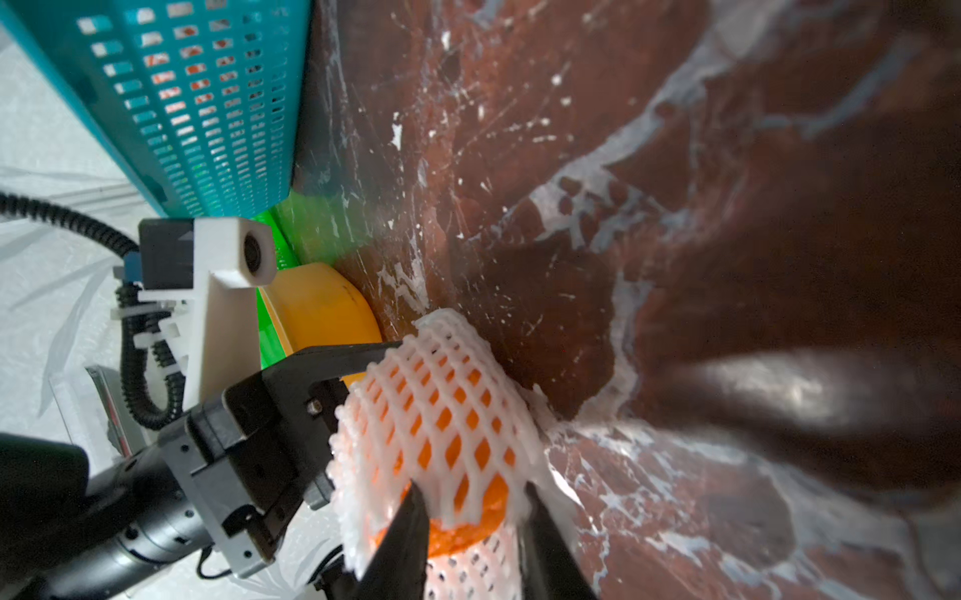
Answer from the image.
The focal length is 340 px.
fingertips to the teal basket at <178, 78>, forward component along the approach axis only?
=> 118 millimetres
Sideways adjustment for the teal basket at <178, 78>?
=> Left by 136 millimetres
